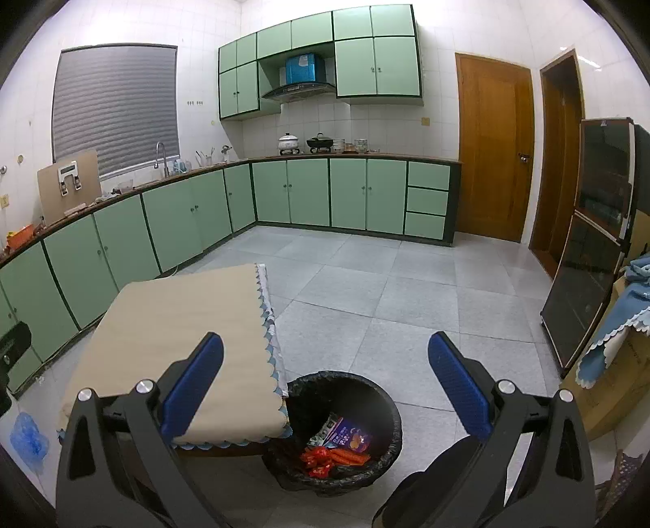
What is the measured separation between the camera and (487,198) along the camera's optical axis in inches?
83.98

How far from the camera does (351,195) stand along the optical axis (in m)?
2.205

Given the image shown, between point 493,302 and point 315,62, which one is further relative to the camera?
point 315,62

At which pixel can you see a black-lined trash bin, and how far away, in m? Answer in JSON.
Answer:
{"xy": [380, 396], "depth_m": 0.572}

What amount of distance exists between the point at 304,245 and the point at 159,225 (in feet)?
4.138

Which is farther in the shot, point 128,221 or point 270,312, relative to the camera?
point 128,221

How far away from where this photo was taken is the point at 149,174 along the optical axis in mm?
1797

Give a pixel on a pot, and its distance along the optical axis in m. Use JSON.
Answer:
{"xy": [289, 143], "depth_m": 2.397}

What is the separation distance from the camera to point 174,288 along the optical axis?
67.3cm

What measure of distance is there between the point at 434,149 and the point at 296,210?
155.3 cm

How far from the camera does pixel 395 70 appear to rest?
159.5cm

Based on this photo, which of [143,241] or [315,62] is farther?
[315,62]

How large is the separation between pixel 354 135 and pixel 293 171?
78.6 cm

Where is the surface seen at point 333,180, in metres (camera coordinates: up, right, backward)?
(0.783, 0.058, -2.200)

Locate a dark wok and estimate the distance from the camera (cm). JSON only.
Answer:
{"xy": [320, 143], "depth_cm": 226.9}

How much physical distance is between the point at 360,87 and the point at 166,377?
2378 millimetres

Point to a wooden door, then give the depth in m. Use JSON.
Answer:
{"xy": [493, 146], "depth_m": 1.875}

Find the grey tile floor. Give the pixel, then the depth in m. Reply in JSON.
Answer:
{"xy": [406, 284], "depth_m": 1.556}

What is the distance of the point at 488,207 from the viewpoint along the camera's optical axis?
216.4cm

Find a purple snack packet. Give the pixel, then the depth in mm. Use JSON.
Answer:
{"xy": [345, 437], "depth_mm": 619}

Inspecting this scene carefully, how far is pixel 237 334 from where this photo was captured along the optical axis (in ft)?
1.646

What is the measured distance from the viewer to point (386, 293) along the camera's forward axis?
1.485m

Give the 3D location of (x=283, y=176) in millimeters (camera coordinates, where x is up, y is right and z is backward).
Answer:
(899, -440, -2373)
